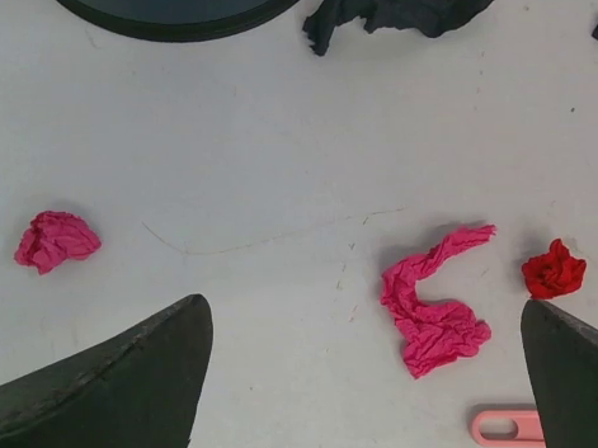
Less than 500 mm from the camera: is that where point (259, 400) is? (Y/N) -> Y
Checking: how far is point (538, 277) from my camera right now in mm? -> 318
Which is nearer to us in this shot, point (292, 160) or point (460, 413)? -> point (460, 413)
distance camera point (14, 340)
Measure in mm. -> 335
How far is point (217, 212) from where the picture was taken in mm? -> 357
I'd like the distance from the camera to point (154, 173). Measure in mm. -> 367
